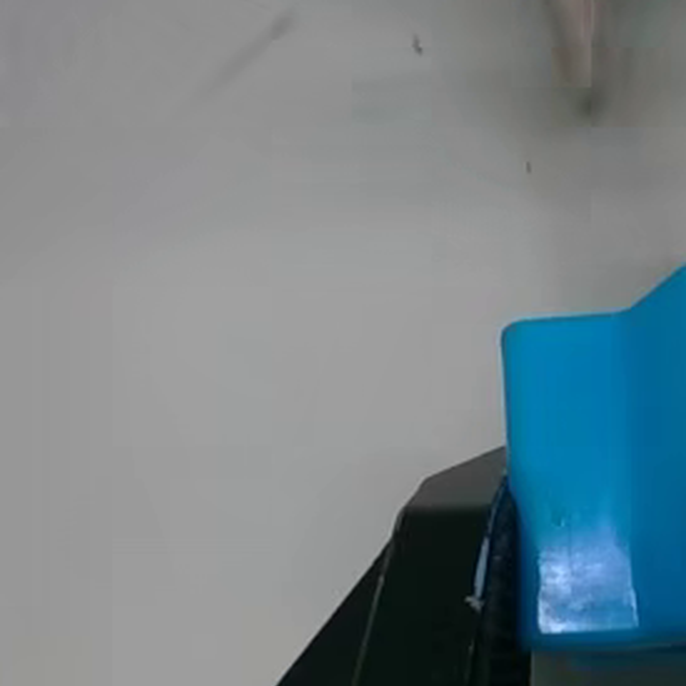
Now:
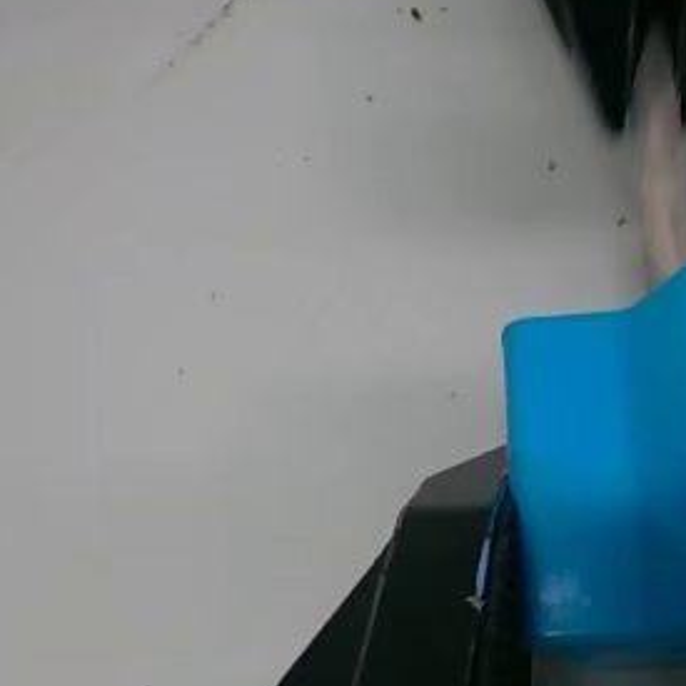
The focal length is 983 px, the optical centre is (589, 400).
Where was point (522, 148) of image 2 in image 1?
[503, 155]
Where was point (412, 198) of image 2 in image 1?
[405, 196]
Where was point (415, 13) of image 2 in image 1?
[417, 46]
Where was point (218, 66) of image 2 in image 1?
[246, 95]
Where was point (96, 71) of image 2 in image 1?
[144, 100]
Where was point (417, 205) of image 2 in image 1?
[409, 202]
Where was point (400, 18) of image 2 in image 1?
[404, 55]
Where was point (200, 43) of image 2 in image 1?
[233, 77]
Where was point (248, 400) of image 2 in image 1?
[250, 360]
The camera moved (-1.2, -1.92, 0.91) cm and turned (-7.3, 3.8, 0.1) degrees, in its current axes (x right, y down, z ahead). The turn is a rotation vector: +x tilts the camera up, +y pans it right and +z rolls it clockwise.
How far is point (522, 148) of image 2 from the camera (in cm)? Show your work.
Same point in image 1: (503, 155)
Lens distortion: small
Corrected for the turn = (503, 155) rotated by (7.3, -3.8, -0.1) degrees = (431, 14)
Parallax in y = 14 - 148 = -134 px
Pixels from centre = 14 - 400 = -386 px
Depth = (focal length * move down - pixels from centre * move ahead) / parallax = (983 * (-1.92) - (-386) * 0.91) / (-134) = (-1887.36 - (-351.26)) / (-134) = -1536.1 / (-134) = 11.5 cm
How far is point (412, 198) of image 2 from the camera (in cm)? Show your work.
Same point in image 1: (405, 196)
Lens distortion: small
Corrected for the turn = (405, 196) rotated by (7.3, -3.8, -0.1) degrees = (328, 57)
Parallax in y = 57 - 198 = -141 px
Pixels from centre = 57 - 400 = -343 px
Depth = (focal length * move down - pixels from centre * move ahead) / parallax = (983 * (-1.92) - (-343) * 0.91) / (-141) = (-1887.36 - (-312.13)) / (-141) = -1575.23 / (-141) = 11.2 cm
